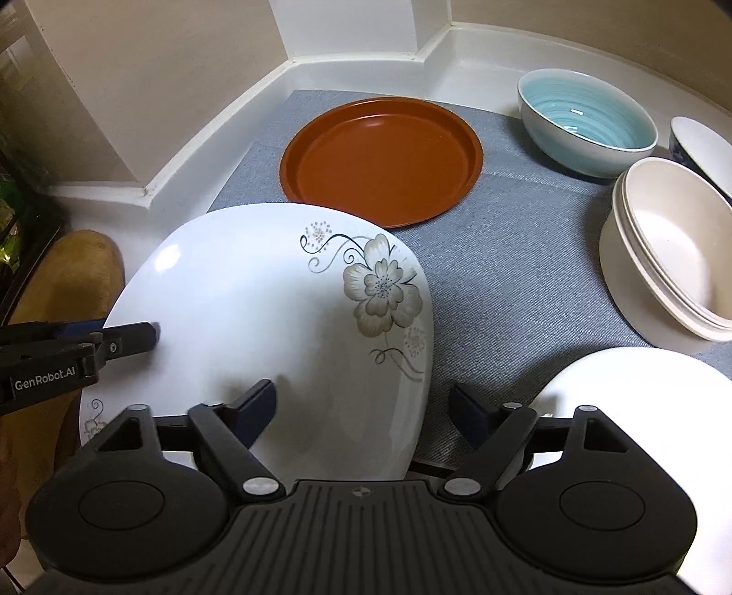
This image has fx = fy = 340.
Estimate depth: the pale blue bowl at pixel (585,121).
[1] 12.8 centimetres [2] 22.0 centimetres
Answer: [2] 22.0 centimetres
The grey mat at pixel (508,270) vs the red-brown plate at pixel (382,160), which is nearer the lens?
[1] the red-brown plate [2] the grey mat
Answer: [2] the grey mat
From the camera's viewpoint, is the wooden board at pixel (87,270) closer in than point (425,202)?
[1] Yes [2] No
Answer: [2] No
